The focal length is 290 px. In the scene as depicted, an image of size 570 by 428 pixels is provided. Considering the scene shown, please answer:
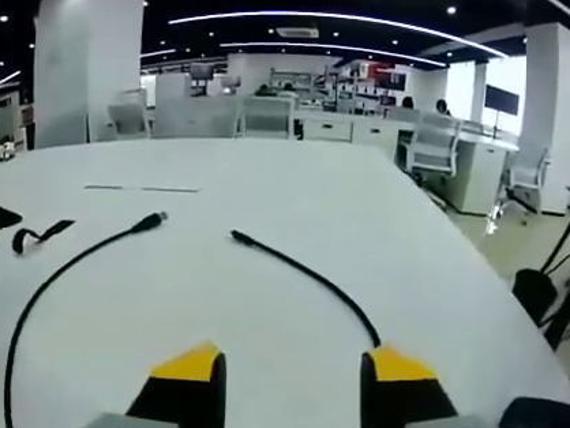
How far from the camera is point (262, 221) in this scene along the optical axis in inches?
16.09

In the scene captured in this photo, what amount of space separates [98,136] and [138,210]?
9.394 feet

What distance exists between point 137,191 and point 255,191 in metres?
0.240

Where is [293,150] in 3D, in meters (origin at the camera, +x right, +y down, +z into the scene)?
(0.028, -0.203, 0.904)

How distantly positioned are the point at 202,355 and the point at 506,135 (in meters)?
5.421

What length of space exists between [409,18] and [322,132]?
405.8 centimetres

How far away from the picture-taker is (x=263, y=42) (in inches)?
209.92

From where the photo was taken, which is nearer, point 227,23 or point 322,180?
point 322,180

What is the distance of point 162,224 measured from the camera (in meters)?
0.387

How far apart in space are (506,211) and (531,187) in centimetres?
54.3

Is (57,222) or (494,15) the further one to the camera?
(494,15)

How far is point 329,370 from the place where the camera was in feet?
0.598

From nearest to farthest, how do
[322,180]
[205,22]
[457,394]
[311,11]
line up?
[457,394] < [322,180] < [311,11] < [205,22]

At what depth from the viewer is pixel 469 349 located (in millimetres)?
186

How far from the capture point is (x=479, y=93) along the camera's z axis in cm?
496.0

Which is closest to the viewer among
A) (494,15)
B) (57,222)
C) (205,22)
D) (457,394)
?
(457,394)

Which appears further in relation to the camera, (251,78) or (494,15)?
(251,78)

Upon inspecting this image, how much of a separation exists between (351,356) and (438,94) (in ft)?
22.237

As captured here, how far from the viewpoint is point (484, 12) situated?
2920 mm

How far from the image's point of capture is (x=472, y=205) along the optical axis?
2.453 m

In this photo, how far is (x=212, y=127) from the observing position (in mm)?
1161

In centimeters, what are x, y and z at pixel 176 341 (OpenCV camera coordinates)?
(-8.6, 10.1, 19.9)

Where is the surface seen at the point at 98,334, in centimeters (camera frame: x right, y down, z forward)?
(-15.8, 10.2, 18.9)
